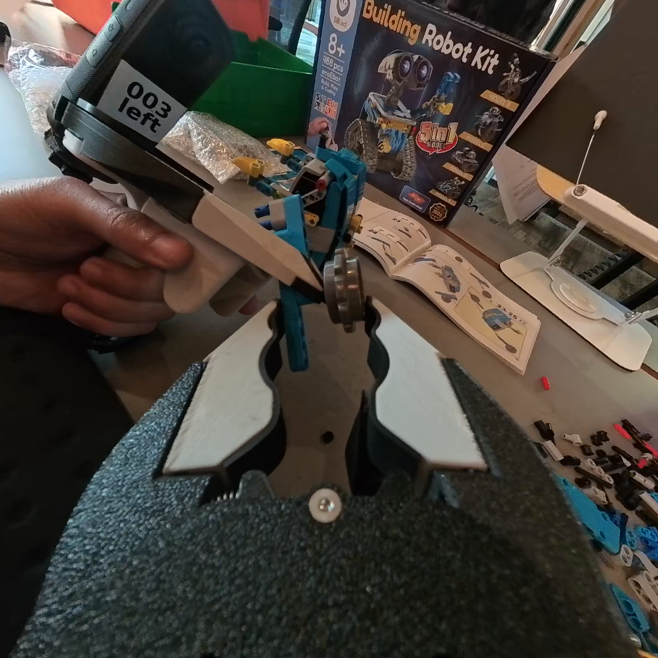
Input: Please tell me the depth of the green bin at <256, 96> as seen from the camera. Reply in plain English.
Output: From the lens, the green bin at <256, 96> is about 449mm away.
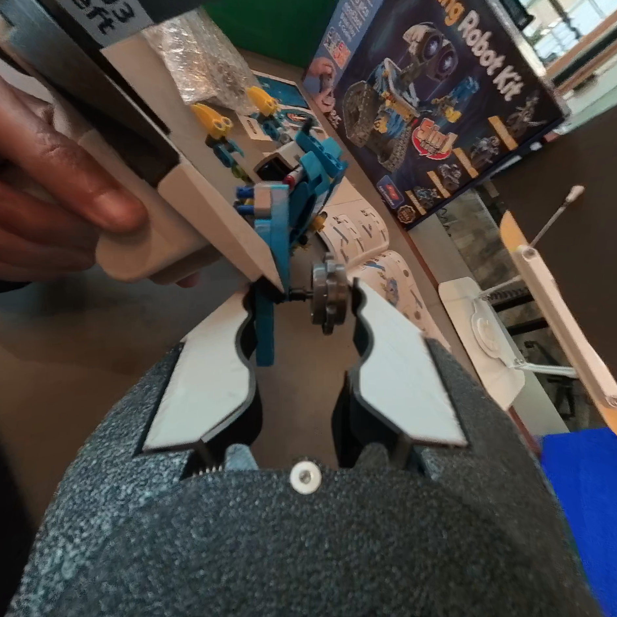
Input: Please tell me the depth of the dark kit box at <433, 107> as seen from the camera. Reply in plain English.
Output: From the lens, the dark kit box at <433, 107> is about 357mm away.
